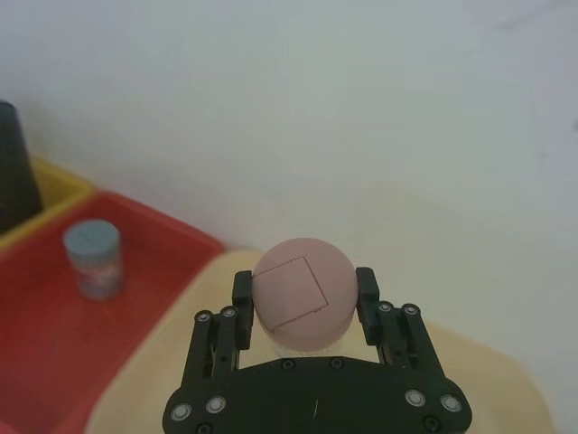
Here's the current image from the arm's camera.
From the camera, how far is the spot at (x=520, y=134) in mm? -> It's 238 millimeters away.
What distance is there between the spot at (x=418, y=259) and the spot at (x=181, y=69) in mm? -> About 276 millimeters apart.
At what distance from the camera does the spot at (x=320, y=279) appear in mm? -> It's about 167 millimeters away.
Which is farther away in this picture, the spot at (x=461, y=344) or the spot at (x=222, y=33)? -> Looks like the spot at (x=461, y=344).
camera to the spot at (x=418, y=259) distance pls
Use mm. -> Close to 322 millimeters.
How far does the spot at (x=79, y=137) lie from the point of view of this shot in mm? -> I'd estimate 418 millimeters.
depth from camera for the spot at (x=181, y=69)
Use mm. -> I'd say 319 millimeters.
